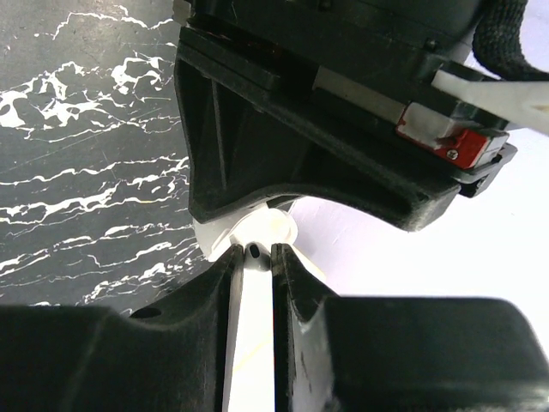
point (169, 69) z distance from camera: 290 millimetres
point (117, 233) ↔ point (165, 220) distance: 62 millimetres
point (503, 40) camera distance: 77 millimetres
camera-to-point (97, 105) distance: 268 millimetres
